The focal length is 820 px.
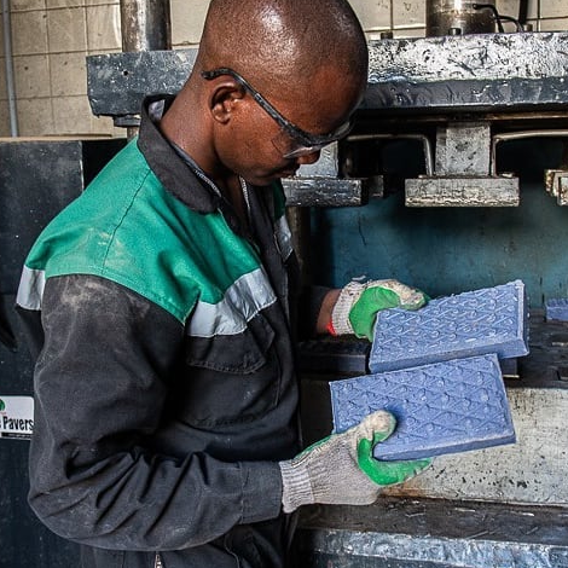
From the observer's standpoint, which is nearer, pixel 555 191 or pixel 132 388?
pixel 132 388

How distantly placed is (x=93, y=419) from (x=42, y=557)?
1136 millimetres

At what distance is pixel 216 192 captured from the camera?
1.24 meters

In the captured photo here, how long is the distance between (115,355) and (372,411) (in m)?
0.46

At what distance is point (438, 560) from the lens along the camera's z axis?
1.50 metres

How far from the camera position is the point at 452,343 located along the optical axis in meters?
1.43

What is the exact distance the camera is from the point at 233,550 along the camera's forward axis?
1285 mm

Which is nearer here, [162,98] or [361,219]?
[162,98]

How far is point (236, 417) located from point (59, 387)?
33 cm

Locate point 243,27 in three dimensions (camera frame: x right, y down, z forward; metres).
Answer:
(-0.06, -0.36, 1.13)

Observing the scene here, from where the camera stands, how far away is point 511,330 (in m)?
1.40

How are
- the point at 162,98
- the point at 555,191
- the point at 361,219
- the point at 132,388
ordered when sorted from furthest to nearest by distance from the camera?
the point at 361,219, the point at 555,191, the point at 162,98, the point at 132,388

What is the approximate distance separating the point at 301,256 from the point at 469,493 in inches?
37.3

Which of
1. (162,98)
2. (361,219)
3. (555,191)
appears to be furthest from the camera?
(361,219)

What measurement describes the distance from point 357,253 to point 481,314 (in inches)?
51.0

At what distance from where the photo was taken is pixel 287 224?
1.61 metres

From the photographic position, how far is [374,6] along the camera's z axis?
2833mm

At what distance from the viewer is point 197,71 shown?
4.04ft

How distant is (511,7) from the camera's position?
272 cm

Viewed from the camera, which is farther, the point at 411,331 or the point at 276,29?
the point at 411,331

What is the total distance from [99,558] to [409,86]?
39.0 inches

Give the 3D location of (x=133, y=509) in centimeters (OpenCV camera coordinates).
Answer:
(-21, 31, 112)

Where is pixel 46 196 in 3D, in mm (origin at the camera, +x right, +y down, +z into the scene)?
(-547, -202, 1872)
